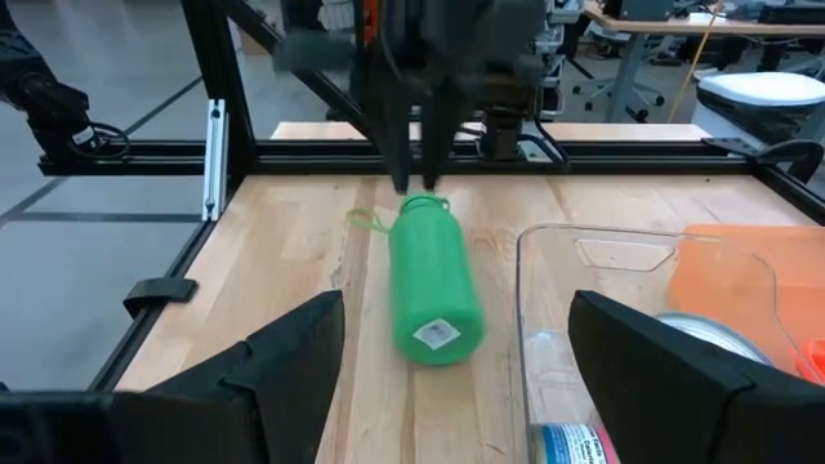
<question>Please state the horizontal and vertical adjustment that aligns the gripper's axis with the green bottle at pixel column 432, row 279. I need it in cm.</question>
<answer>0.3 centimetres right / 8.9 centimetres down</answer>
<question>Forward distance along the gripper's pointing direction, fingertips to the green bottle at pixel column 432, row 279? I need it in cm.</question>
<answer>roughly 18.9 centimetres</answer>
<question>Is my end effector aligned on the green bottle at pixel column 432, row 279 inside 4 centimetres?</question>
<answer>no</answer>
